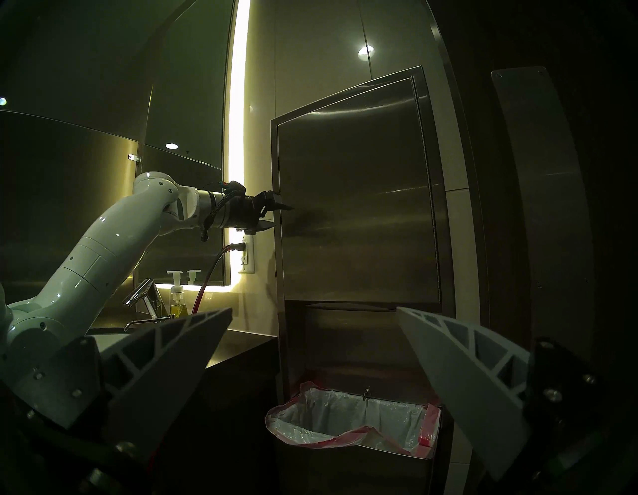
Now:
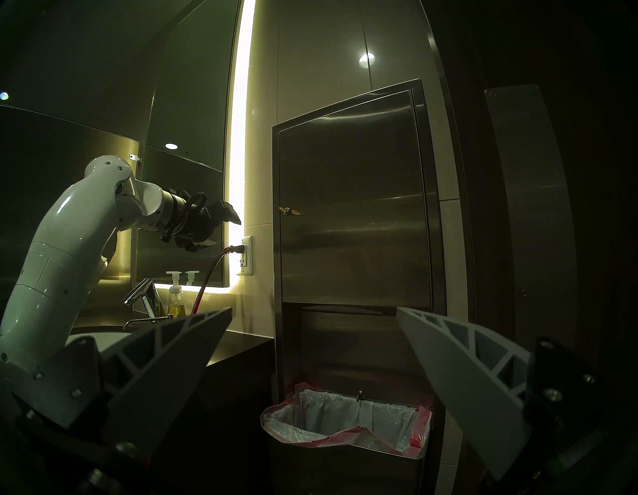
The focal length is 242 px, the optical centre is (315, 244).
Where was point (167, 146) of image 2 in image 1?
[167, 146]
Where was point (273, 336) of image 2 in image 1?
[277, 335]
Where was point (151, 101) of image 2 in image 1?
[149, 100]
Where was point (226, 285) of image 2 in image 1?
[228, 283]
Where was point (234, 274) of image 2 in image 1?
[235, 273]
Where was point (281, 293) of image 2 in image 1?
[284, 291]
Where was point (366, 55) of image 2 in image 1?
[365, 47]
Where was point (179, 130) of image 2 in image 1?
[178, 129]
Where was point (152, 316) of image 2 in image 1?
[154, 317]
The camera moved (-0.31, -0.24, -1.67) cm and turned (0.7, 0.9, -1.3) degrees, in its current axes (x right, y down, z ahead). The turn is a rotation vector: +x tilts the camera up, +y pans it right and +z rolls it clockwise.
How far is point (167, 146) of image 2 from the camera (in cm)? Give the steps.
Same point in image 1: (167, 146)
Lens distortion: too large to triangulate
Depth ≈ 94.1 cm
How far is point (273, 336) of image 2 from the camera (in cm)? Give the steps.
Same point in image 1: (277, 335)
Lens distortion: small
Corrected for the turn = (277, 335) rotated by (-0.7, -0.9, 1.3) degrees = (271, 338)
Disparity in x = 271 − 273 = -2 px, too small to triangulate
Depth ≈ 67.3 cm
